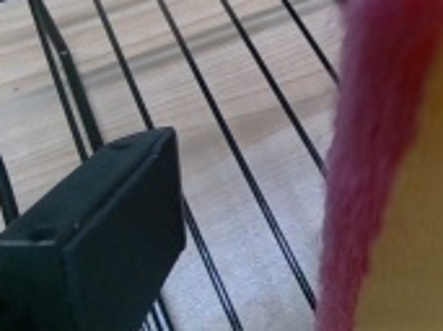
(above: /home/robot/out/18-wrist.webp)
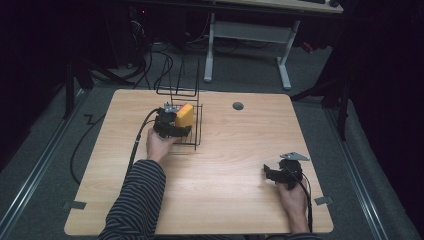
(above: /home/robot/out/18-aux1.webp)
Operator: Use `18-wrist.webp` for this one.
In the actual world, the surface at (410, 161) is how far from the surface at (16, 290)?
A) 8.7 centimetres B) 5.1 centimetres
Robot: B
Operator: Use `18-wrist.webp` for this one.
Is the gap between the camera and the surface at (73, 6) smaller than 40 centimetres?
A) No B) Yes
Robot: B
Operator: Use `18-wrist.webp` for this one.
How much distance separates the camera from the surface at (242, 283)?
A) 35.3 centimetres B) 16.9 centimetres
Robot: B
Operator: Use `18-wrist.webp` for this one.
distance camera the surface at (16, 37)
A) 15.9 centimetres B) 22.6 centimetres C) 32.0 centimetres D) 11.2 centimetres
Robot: B
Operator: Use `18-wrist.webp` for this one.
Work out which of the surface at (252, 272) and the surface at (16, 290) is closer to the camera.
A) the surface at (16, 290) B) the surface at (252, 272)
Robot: A
